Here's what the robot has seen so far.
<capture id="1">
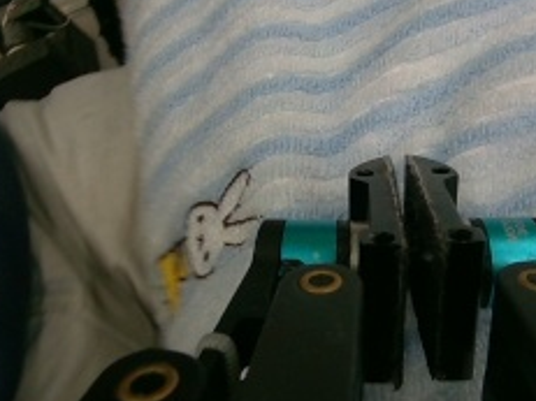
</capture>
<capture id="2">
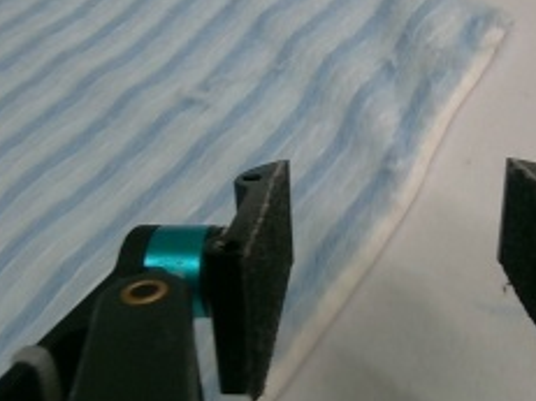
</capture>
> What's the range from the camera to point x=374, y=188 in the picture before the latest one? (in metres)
0.093 m
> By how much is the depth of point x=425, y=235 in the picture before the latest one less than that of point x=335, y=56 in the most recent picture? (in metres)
0.101 m
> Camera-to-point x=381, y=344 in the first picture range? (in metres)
0.080 m
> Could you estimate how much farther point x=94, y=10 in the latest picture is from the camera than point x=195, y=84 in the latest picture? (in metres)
0.031 m
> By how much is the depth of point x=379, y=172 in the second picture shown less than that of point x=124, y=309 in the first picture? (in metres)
0.131 m
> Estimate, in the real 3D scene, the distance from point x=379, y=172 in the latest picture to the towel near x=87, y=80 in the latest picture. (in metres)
0.113 m
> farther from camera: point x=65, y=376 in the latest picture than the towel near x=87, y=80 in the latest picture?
No
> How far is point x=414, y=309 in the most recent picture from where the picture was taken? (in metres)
0.131 m
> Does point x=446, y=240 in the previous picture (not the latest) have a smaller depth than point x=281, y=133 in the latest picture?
Yes
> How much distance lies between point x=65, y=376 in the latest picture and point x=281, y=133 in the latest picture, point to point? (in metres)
0.112 m
